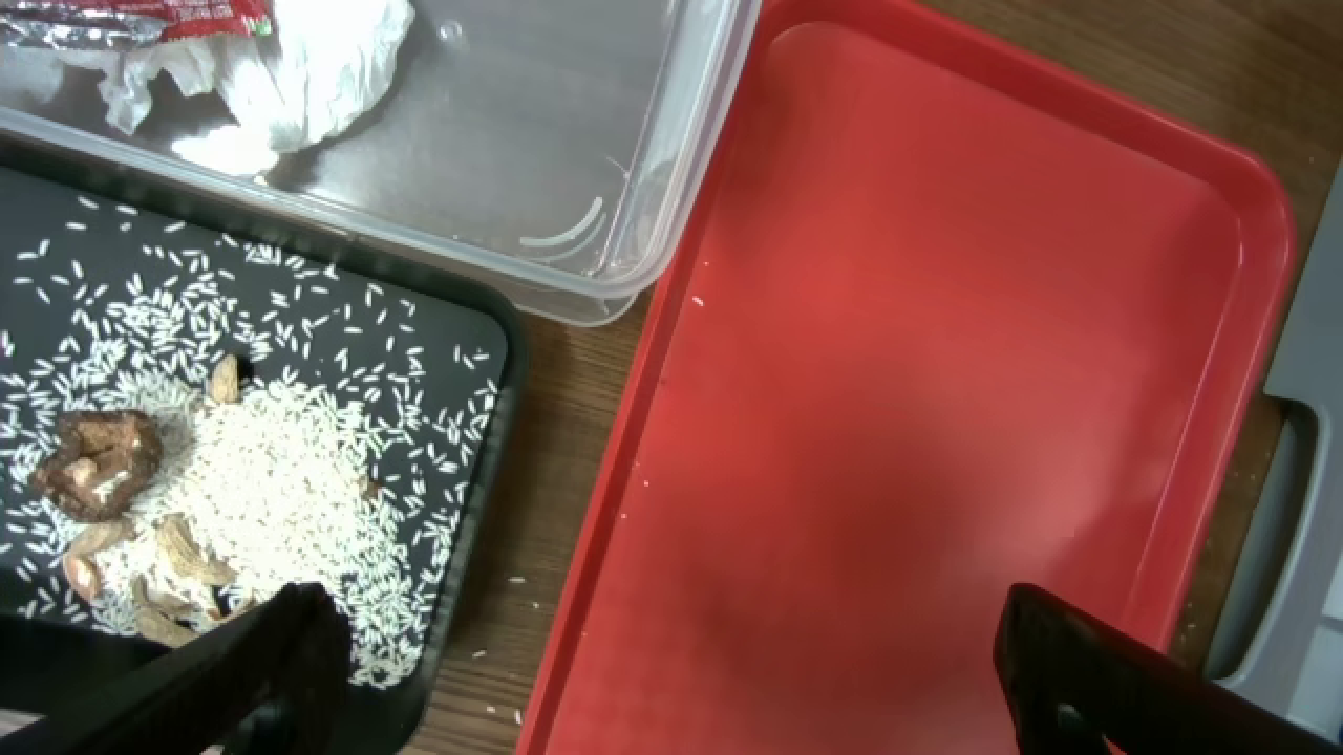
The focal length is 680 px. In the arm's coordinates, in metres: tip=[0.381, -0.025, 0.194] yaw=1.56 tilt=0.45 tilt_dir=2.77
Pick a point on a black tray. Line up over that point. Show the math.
Black tray: at (57, 659)
Going straight down, the gripper lands at: (593, 437)
Offset right in the image ≈ -0.202 m
Offset up in the image ≈ -0.081 m
Image right, in the arm's axes = (cos(yaw), sin(yaw)) = (cos(1.56), sin(1.56)) = (0.011, 1.000)
Image up, in the arm's axes = (-sin(yaw), cos(yaw)) = (-1.000, 0.011)
Move = offset right × image right + offset up × image up = -0.202 × (0.011, 1.000) + (-0.081) × (-1.000, 0.011) = (0.079, -0.203) m
New position = tip + move = (0.381, -0.025) + (0.079, -0.203) = (0.460, -0.228) m
Distance to move = √(0.079² + (-0.203)²) = 0.218 m
Lined up before the move (within 0.02 m)? 0.218 ≥ 0.02, so no
